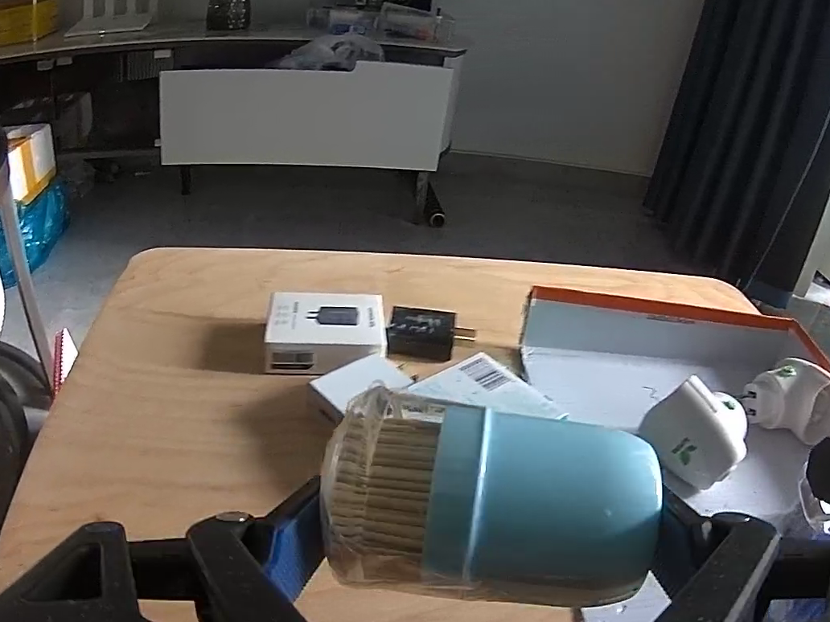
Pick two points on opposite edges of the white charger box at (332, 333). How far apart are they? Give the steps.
Physical size ~ 7.1 cm
Edge pixels: (265, 333), (384, 333)
Size in pixels = 384 - 265 = 119 px
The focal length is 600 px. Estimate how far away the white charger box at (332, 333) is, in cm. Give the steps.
Depth = focal length * physical size / size in pixels = 600 * 7.1 / 119 = 35.8 cm
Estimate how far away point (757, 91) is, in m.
1.158
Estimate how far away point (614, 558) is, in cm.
10.7
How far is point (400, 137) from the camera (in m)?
1.110
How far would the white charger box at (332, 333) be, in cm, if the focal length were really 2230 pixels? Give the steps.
Depth = focal length * physical size / size in pixels = 2230 * 7.1 / 119 = 133.1 cm
